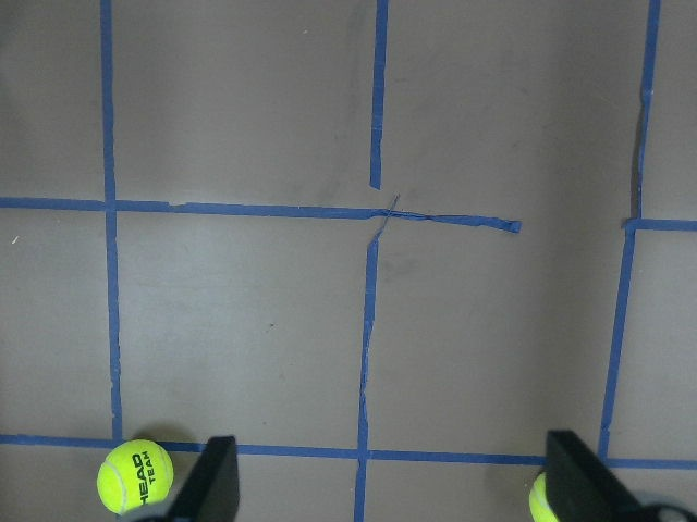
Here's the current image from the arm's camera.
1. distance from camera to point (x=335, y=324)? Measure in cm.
49 centimeters.
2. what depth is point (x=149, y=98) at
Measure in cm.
46 centimeters.
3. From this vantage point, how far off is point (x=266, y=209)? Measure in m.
0.47 meters.
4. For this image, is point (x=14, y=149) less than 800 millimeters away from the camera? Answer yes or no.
Yes.
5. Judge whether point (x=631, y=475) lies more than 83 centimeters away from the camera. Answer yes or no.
No.
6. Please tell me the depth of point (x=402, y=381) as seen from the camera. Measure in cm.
49 centimeters.
